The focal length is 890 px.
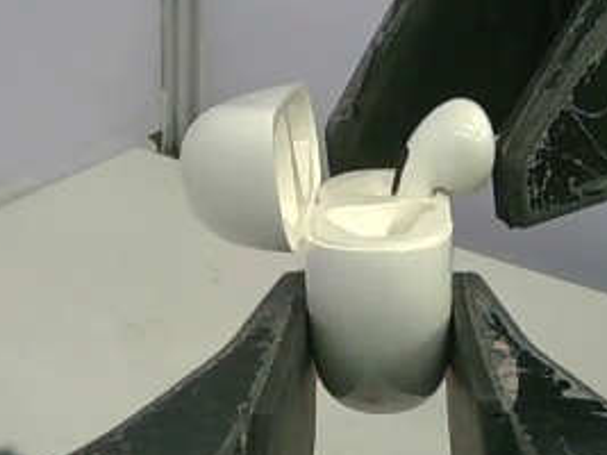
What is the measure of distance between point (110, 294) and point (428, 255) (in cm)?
65.6

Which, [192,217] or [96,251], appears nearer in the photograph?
[96,251]

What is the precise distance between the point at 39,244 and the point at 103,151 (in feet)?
0.65

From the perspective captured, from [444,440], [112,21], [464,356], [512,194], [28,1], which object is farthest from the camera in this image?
[112,21]

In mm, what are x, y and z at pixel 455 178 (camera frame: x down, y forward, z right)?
(-7, 132, 23)

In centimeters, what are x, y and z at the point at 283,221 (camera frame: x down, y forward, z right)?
(-0.1, 11.8, -0.2)

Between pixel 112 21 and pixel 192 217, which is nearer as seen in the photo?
pixel 192 217

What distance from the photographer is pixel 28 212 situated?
0.86 m

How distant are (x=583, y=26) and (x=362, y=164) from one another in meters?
0.05

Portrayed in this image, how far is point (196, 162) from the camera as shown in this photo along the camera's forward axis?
123 mm

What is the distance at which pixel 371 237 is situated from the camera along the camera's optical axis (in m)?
0.12

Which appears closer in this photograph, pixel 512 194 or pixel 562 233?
pixel 512 194

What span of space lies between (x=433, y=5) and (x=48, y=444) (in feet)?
1.59

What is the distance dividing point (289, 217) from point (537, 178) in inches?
1.66

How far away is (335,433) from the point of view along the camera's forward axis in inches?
23.87

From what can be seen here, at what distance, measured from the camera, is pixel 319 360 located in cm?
12.6

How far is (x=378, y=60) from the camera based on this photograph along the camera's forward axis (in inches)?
6.82

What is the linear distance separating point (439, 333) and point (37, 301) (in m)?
0.65

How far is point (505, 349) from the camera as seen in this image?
0.11m

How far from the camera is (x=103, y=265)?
0.79 meters

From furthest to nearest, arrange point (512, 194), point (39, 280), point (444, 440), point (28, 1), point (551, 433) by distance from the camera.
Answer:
point (28, 1) > point (39, 280) > point (444, 440) > point (512, 194) > point (551, 433)

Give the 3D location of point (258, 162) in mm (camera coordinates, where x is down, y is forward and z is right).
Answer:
(-9, 117, -6)

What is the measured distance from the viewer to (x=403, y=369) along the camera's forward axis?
0.392ft
